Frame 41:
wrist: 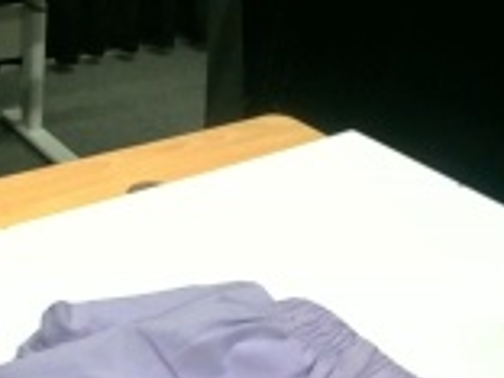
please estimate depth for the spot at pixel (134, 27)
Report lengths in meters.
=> About 2.6 meters
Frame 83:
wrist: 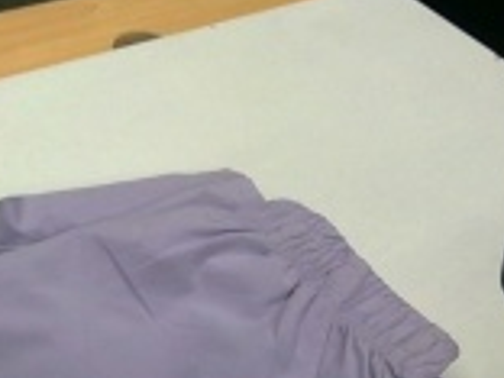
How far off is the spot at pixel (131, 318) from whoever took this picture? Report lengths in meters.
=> About 0.3 meters
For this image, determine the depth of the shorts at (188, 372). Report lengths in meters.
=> About 0.3 meters
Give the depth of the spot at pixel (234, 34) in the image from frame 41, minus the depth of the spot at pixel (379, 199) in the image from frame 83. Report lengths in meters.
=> 1.2 meters
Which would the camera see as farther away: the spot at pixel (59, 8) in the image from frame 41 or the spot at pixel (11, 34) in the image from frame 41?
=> The spot at pixel (59, 8) in the image from frame 41
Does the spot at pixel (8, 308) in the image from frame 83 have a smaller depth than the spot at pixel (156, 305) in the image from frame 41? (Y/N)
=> Y
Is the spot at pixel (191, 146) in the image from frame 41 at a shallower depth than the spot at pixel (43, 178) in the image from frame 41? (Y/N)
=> N
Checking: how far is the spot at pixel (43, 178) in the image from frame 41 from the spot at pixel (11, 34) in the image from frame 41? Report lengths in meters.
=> About 1.4 meters
